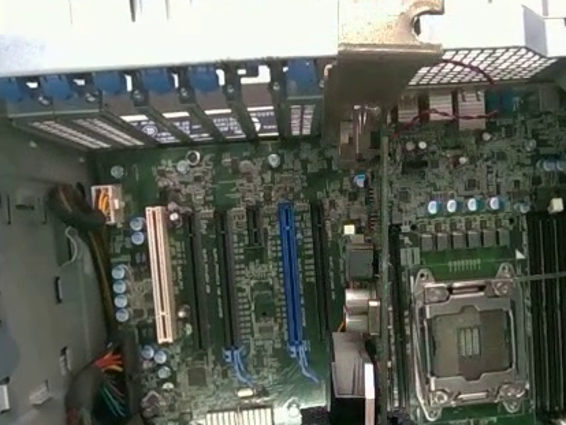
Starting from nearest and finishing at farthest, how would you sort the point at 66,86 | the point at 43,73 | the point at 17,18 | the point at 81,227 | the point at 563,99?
1. the point at 43,73
2. the point at 66,86
3. the point at 81,227
4. the point at 563,99
5. the point at 17,18

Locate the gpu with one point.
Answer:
[354, 396]

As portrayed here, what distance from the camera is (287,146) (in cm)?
35.4

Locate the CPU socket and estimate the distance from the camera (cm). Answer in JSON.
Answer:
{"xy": [468, 336], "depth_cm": 34.4}

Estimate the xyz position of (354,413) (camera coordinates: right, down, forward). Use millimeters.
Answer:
(17, 48, 124)

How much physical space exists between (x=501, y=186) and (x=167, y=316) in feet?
0.764

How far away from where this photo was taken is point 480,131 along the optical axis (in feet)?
1.147

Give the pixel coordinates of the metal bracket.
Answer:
(375, 56)

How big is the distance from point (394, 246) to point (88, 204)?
18.9 centimetres

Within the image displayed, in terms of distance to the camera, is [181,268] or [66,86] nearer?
[66,86]

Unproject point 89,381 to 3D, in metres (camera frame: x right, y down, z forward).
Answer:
(-0.105, 0.093, 0.295)

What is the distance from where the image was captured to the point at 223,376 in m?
0.349

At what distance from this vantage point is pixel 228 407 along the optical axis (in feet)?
1.141

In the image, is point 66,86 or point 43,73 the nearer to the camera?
point 43,73

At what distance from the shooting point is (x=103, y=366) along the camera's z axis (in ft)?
1.029

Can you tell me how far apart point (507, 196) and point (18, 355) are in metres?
0.297

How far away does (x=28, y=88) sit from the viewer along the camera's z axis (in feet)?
0.794

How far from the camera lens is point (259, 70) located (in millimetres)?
246

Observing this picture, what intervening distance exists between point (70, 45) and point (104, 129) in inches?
3.46

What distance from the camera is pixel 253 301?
35.1 centimetres
